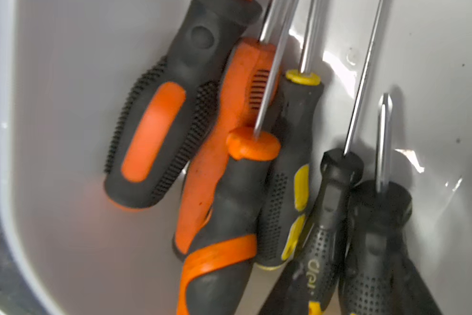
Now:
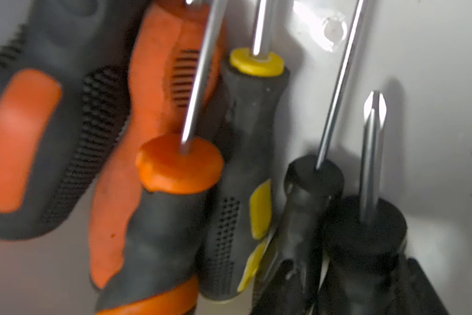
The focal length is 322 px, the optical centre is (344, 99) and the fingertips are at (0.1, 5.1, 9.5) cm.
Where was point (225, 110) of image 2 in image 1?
[280, 110]
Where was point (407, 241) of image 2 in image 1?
[411, 209]
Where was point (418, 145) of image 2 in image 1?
[415, 135]
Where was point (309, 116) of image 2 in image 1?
[336, 119]
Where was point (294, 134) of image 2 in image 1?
[326, 133]
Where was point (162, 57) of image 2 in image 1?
[246, 74]
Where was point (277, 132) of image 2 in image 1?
[314, 130]
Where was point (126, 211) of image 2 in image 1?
[213, 180]
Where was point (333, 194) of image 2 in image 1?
[356, 172]
